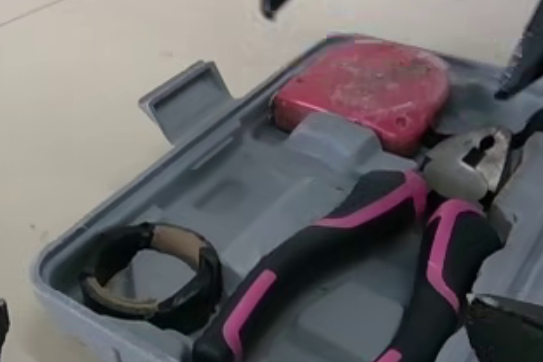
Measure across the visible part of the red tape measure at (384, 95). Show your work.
True span ≈ 6.0 cm
Endpoints: (294, 75), (441, 108)
Apparent span = √((441 - 294)² + (108 - 75)²) = 151 px
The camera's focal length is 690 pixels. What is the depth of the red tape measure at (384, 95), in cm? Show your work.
Distance = focal length × true span / apparent span = 690 × 6.0 / 151 = 27.4 cm
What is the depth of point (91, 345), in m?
0.196
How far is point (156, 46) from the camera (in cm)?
34.0
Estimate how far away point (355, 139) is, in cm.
25.7
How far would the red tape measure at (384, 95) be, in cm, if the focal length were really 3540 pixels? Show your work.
Distance = focal length × true span / apparent span = 3540 × 6.0 / 151 = 140.7 cm
